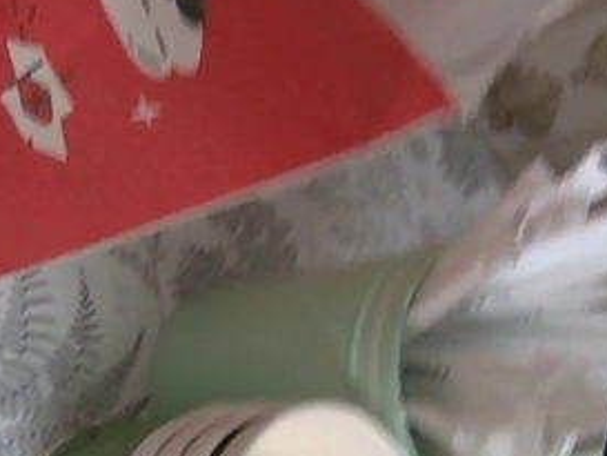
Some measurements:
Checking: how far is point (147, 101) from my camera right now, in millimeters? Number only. 221
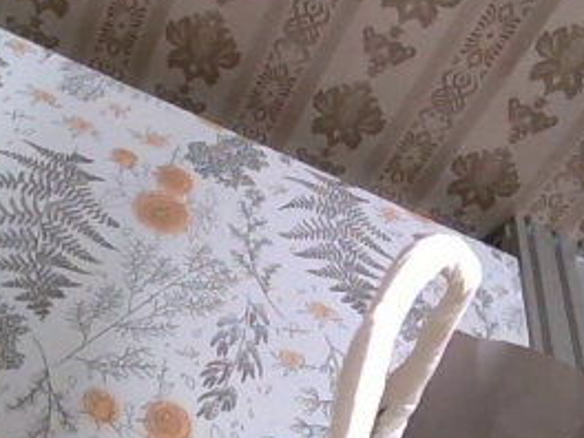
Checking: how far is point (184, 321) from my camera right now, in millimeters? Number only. 541
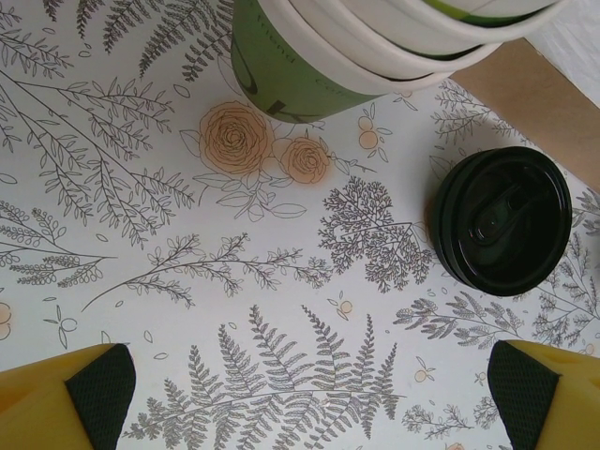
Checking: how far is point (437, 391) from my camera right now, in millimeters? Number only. 243
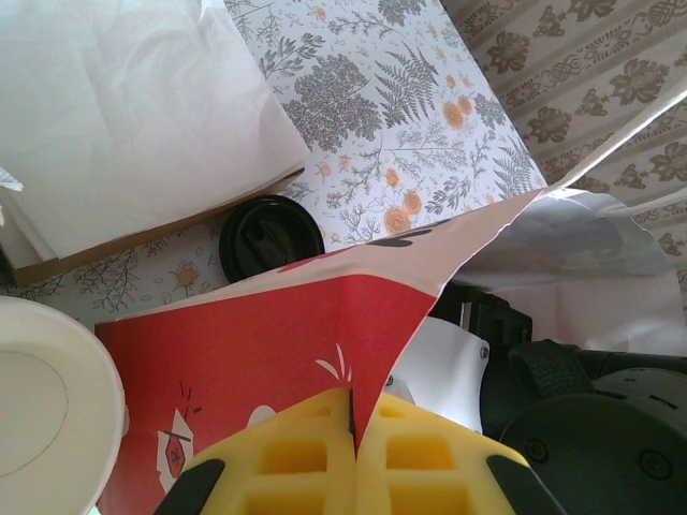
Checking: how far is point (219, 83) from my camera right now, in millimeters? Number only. 326
